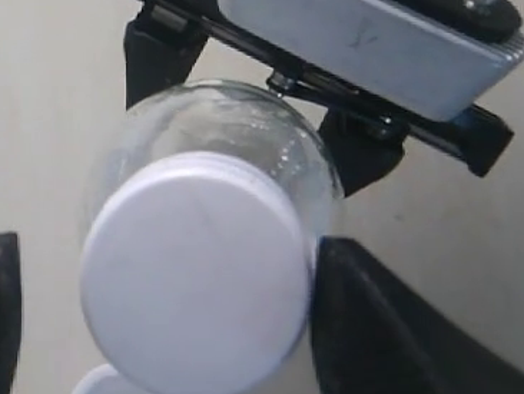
Straight-line range from the fingertips to the bottle cap @ column 195, row 290: 0.5 cm.
